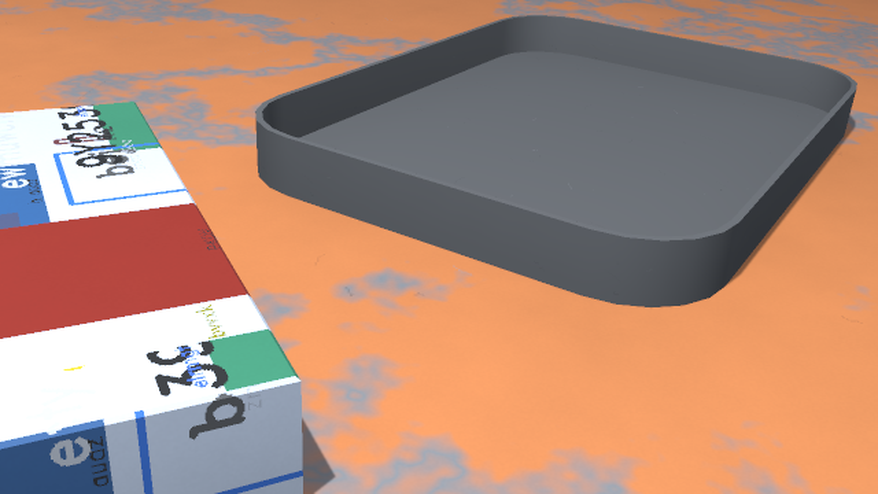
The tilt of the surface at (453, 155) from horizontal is 0°.
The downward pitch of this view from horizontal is 27°.
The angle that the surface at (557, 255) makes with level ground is 90°.
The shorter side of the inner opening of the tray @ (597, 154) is 16.1 cm.
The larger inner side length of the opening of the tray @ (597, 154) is 21.8 cm.
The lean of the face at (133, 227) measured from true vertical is 90°.
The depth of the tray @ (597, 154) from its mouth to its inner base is 1.8 cm.
